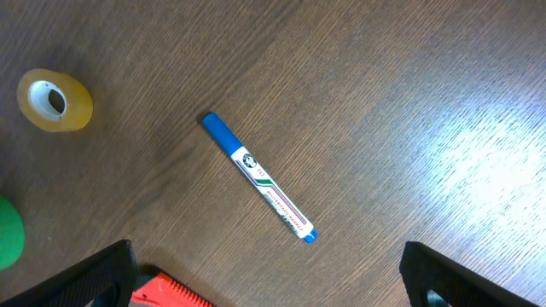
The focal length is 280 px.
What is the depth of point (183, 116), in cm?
24.8
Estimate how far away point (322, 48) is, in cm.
23.0
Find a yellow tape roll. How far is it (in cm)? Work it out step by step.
Pixel: (54, 97)
Opposite edges: (48, 130), (60, 73)
Span in the image = √((60 − 48)² + (130 − 73)²) = 58 px
Physical span ≈ 5.2 cm
Depth = focal length × physical span ÷ span in the image = 280 × 5.2 ÷ 58 = 25.1 cm
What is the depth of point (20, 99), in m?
0.242
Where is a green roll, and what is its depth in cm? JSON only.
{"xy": [12, 230], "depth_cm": 26.9}
